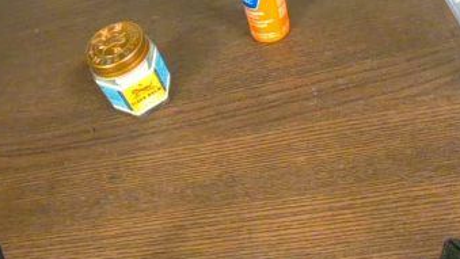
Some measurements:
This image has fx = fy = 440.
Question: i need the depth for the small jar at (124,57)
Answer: The depth is 26.1 cm.

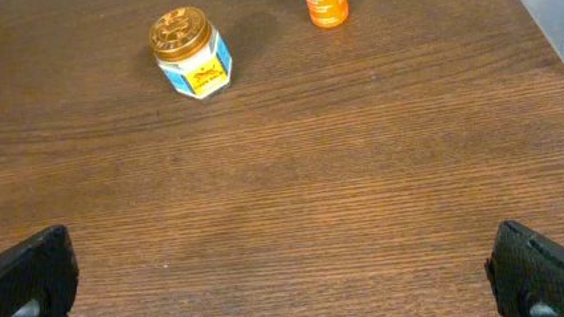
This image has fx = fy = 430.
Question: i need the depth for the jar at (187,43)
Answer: The depth is 26.1 cm.

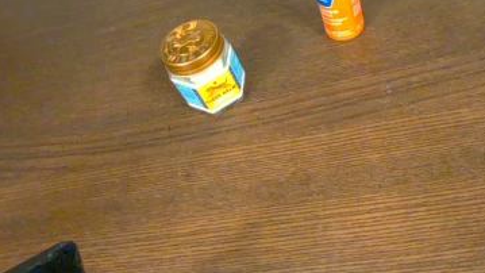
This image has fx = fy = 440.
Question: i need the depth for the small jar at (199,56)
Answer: The depth is 26.1 cm.

